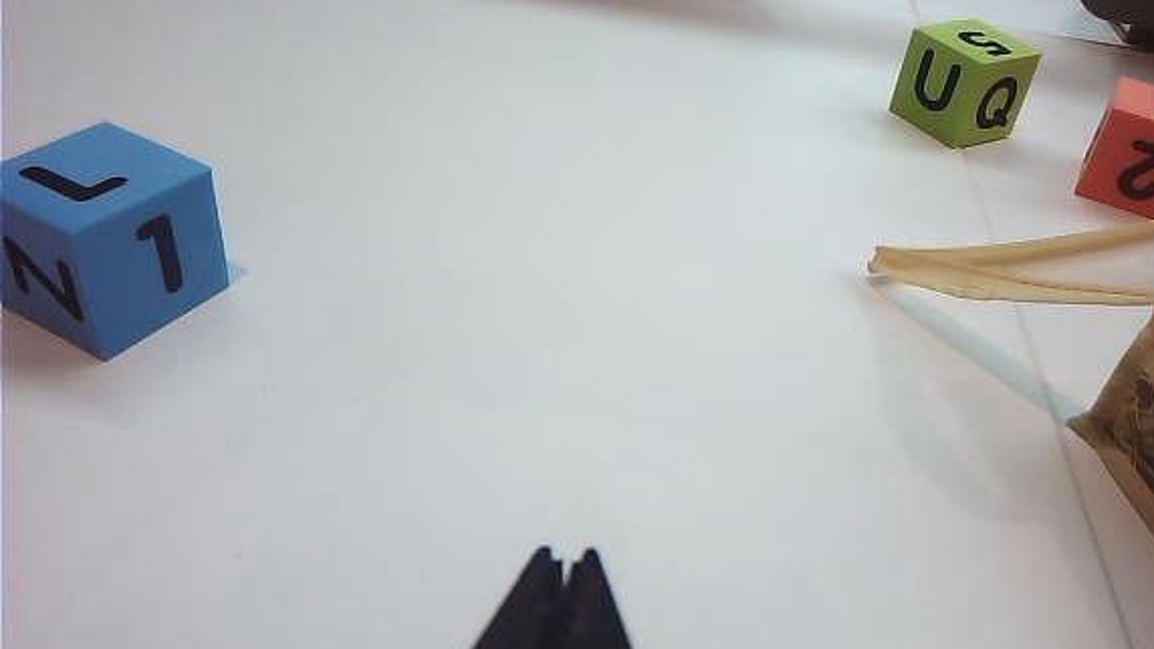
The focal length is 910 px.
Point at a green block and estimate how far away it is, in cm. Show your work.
Pixel: (965, 81)
Endpoints: (903, 62), (1023, 104)
Size in the image = sqrt((1023 - 903)^2 + (104 - 62)^2) = 127 px
Physical size: about 7.1 cm
Depth = focal length * physical size / size in the image = 910 * 7.1 / 127 = 50.9 cm
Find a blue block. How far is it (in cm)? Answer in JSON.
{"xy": [103, 236], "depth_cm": 27.9}
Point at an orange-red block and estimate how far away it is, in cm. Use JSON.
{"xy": [1148, 146], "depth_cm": 46.1}
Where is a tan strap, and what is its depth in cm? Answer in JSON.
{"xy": [969, 271], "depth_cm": 39.0}
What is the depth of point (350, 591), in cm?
24.2
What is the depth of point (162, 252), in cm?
30.2
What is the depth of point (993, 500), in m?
0.30
